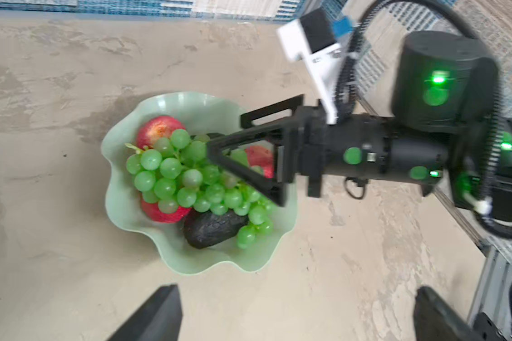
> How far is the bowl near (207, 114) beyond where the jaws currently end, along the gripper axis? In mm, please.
About 327 mm.
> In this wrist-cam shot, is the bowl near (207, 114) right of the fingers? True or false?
False.
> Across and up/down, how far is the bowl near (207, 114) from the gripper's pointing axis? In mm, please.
116 mm left; 85 mm down.
